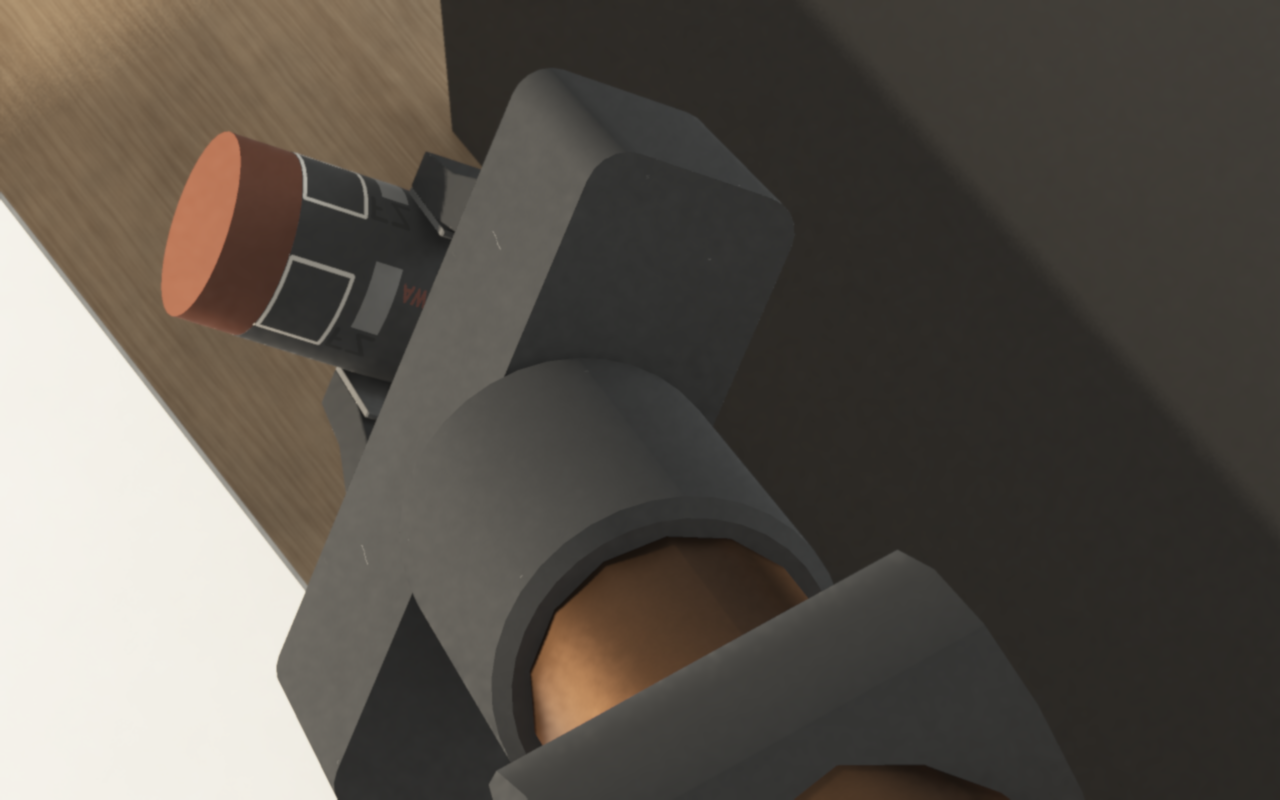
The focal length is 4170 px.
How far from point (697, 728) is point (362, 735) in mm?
172

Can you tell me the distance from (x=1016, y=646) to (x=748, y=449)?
238 millimetres

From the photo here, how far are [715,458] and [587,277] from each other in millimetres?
54

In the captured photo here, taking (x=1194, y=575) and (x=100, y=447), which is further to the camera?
(x=1194, y=575)

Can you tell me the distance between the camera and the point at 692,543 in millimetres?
748

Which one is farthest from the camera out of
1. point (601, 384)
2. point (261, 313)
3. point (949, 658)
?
point (261, 313)

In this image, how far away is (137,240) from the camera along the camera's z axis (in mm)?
2224

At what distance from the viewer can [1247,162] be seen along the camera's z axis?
55.73 inches

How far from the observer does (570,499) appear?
758mm

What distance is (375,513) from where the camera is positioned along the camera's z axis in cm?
85.6

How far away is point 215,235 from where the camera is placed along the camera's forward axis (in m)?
0.91

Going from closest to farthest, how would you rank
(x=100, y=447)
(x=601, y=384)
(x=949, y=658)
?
1. (x=949, y=658)
2. (x=601, y=384)
3. (x=100, y=447)

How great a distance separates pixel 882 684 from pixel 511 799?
0.07 m

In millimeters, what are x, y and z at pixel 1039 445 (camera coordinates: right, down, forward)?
(168, 19, 1753)

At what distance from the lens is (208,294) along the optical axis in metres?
0.91

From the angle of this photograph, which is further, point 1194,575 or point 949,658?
point 1194,575

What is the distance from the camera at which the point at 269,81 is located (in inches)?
89.16

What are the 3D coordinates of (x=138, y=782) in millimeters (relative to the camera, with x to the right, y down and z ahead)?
(-148, 113, 1233)

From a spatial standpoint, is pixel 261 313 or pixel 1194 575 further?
pixel 1194 575

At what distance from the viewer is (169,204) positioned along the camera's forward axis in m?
2.23

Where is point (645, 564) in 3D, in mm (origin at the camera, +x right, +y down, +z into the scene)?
(1, 29, 742)

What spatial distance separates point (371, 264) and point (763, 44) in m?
0.85

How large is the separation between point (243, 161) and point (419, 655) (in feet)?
0.45
